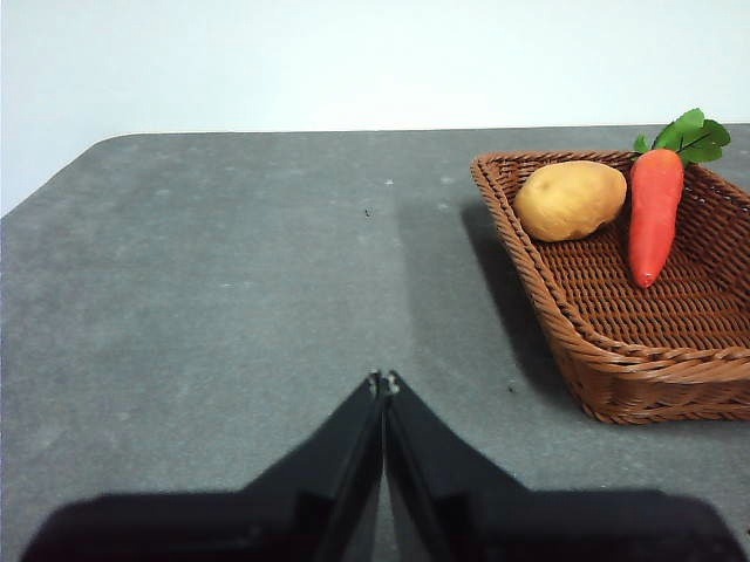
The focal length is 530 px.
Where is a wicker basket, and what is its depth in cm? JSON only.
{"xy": [660, 354], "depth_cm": 23.2}
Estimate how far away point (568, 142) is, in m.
0.714
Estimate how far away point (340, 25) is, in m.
0.683
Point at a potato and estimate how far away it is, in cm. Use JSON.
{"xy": [566, 199], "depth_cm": 40.5}
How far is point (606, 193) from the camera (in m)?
0.415
